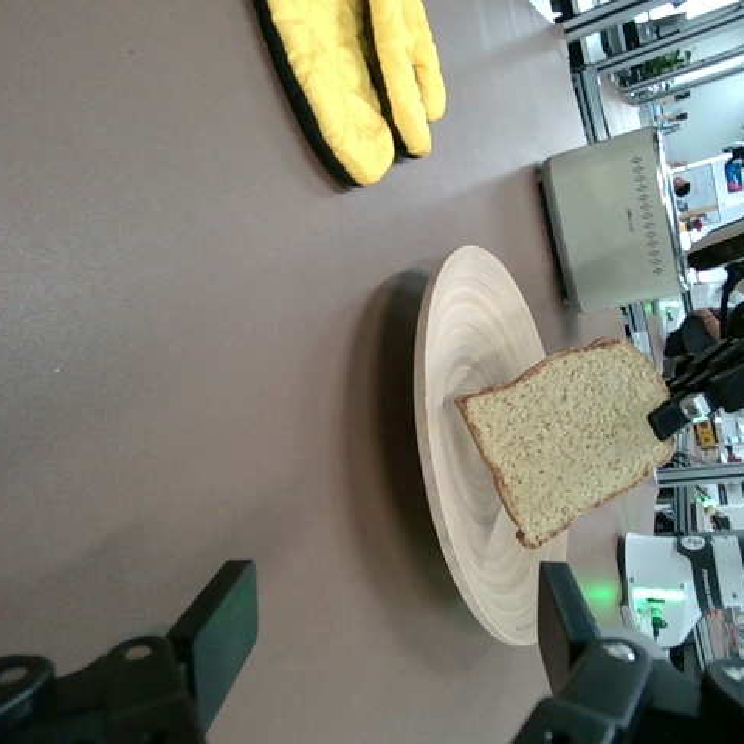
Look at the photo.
Query: If the gripper moves right in the camera's view, relative to the slice seen at [569, 440] is it heading toward it or away from it?
Result: Toward it
Query: Looking at a transparency of this image from the side where it reads correctly, is the slice seen at [569, 440] to the right or left?
Result: Right
